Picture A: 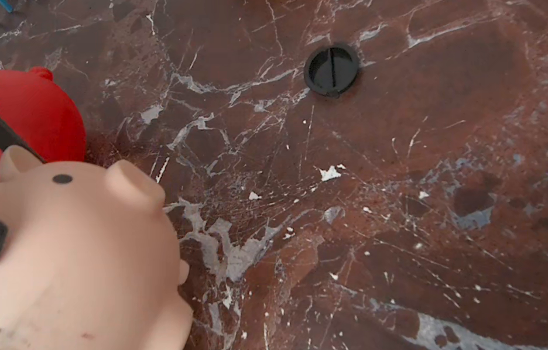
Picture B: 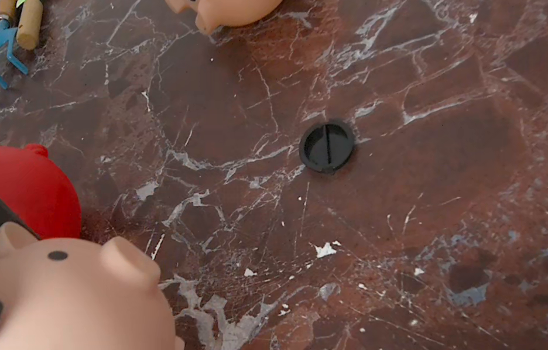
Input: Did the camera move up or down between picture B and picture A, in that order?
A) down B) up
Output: A
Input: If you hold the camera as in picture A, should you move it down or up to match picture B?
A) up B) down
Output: A
